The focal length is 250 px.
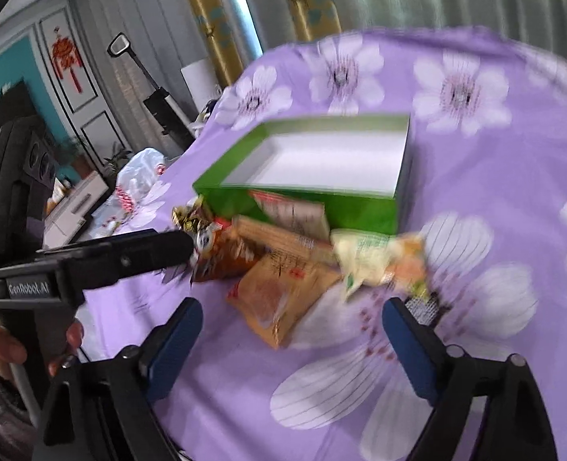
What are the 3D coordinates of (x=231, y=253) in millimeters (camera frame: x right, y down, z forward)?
(-56, 25, 260)

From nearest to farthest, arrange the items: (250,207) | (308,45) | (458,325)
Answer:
(458,325)
(250,207)
(308,45)

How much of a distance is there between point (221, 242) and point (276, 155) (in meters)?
0.259

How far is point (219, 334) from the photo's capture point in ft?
0.724

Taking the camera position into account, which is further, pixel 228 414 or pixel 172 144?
pixel 172 144

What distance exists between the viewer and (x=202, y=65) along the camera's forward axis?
3.233 feet

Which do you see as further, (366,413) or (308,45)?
(308,45)

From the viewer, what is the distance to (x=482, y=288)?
0.166 metres

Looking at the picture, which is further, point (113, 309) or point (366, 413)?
point (113, 309)

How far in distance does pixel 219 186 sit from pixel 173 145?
1.814 metres

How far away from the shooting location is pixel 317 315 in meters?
0.208

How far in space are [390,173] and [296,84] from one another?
1.438 ft

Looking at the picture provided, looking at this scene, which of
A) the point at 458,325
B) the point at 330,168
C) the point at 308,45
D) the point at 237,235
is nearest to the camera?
the point at 458,325

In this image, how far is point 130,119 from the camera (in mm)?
1770

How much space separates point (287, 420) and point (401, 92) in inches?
23.91

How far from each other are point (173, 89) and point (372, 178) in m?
1.594

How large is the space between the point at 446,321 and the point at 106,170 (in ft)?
8.387

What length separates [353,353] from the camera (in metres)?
0.173

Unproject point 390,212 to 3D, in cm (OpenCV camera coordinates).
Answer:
(9.5, -1.6, 20.5)

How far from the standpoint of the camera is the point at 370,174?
33.3 cm

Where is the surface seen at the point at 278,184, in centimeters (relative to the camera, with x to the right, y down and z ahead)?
(-0.8, -7.3, 38.4)

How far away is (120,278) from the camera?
9.2 cm

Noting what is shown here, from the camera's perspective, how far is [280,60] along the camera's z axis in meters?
0.588
